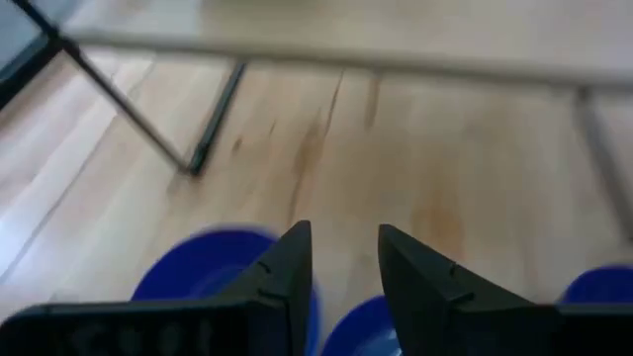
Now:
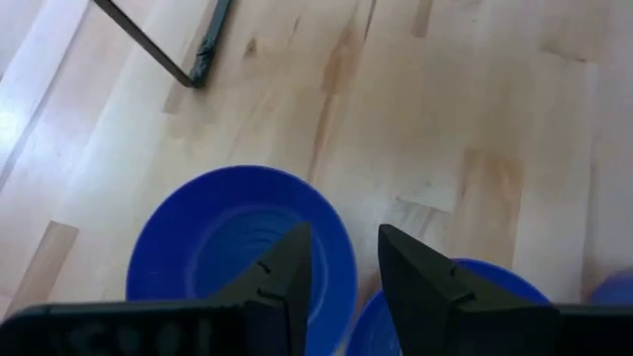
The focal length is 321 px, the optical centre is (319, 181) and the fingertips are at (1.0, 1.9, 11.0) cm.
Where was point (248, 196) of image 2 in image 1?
[231, 259]
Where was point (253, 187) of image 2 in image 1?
[235, 251]
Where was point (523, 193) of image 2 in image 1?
[465, 240]
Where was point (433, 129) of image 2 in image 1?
[385, 195]
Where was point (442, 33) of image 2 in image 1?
[387, 125]
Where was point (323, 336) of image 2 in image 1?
out of view
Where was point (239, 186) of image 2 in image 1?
[224, 250]
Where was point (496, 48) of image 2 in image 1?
[428, 134]
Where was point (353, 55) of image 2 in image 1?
[318, 144]
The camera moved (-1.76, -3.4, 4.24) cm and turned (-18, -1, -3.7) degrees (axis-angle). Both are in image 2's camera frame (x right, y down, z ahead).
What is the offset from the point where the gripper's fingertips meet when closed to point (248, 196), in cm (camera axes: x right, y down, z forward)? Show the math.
In image 1: (231, 259)
Lens distortion: small
Corrected for the turn = (231, 259) rotated by (18, 1, 3.7) degrees = (237, 151)
Parallax in y = 151 - 196 = -45 px
Pixels from centre = 151 - 181 = -30 px
Depth = (focal length * move down - pixels from centre * move ahead) / parallax = (321 * (-3.4) - (-30) * 4.24) / (-45) = (-1091.4 - (-127.2)) / (-45) = -964.2 / (-45) = 21.4 cm
Right of the camera = (x - centre x) * depth / focal length = (248 - 319) * 21.4 / 321 = -4.7 cm
Down from the camera = (y - centre y) * depth / focal length = (196 - 181) * 21.4 / 321 = 1.0 cm
Offset = (right, down, depth) - fingertips = (-4.7, 1.0, 21.4) - (1.0, 1.9, 11.0) = (-5.7, -0.9, 10.4) cm
Between the fingers? no
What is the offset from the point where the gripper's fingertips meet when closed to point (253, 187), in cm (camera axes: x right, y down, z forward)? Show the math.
In image 1: (235, 251)
Lens distortion: small
Corrected for the turn = (235, 251) rotated by (18, 1, 3.7) degrees = (241, 144)
Parallax in y = 144 - 187 = -43 px
Pixels from centre = 144 - 181 = -37 px
Depth = (focal length * move down - pixels from centre * move ahead) / parallax = (321 * (-3.4) - (-37) * 4.24) / (-43) = (-1091.4 - (-156.88)) / (-43) = -934.52 / (-43) = 21.7 cm
Right of the camera = (x - centre x) * depth / focal length = (253 - 319) * 21.7 / 321 = -4.5 cm
Down from the camera = (y - centre y) * depth / focal length = (187 - 181) * 21.7 / 321 = 0.4 cm
Offset = (right, down, depth) - fingertips = (-4.5, 0.4, 21.7) - (1.0, 1.9, 11.0) = (-5.5, -1.5, 10.7) cm
Between the fingers? no
